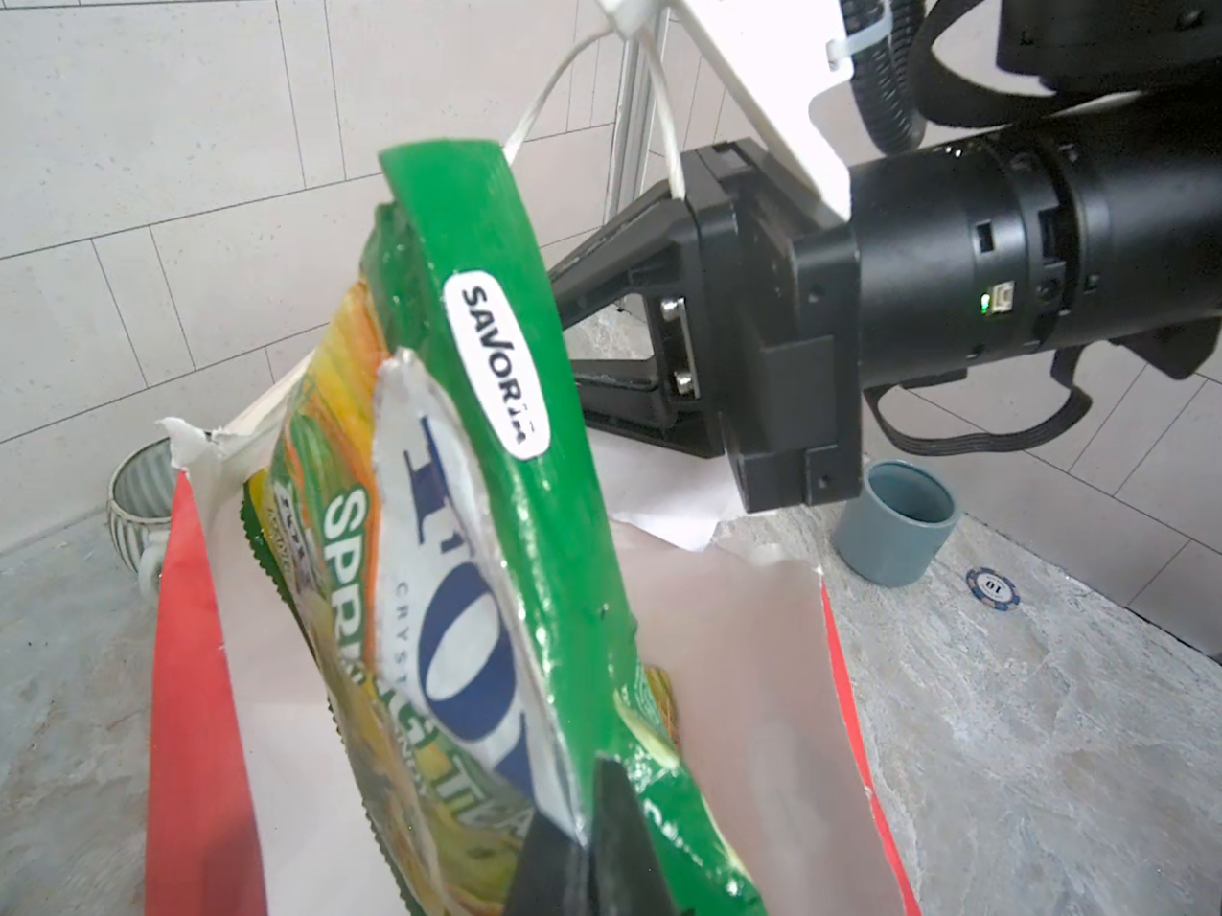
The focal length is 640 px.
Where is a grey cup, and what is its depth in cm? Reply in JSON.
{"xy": [897, 520], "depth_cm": 49.9}
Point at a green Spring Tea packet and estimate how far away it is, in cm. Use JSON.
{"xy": [483, 600], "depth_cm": 8.4}
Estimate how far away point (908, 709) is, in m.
0.460
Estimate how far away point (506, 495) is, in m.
0.082
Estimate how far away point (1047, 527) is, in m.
0.622
